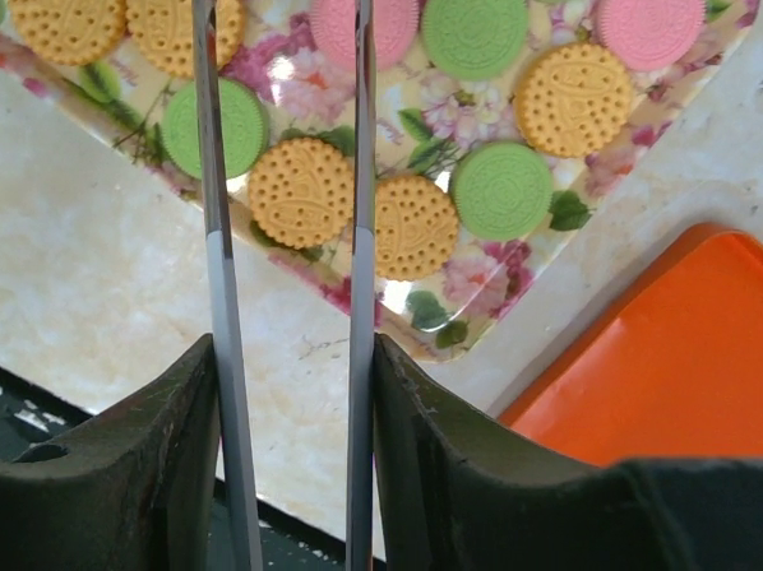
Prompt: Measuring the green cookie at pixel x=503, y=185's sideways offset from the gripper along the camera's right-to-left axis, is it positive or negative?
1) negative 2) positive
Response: 1

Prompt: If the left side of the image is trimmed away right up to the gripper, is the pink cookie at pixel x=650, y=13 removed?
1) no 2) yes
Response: 1

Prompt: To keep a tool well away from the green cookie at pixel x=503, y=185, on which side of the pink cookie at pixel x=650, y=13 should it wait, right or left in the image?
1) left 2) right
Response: 2

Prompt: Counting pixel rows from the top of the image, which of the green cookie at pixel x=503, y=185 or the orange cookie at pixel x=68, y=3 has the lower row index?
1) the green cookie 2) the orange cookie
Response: 2

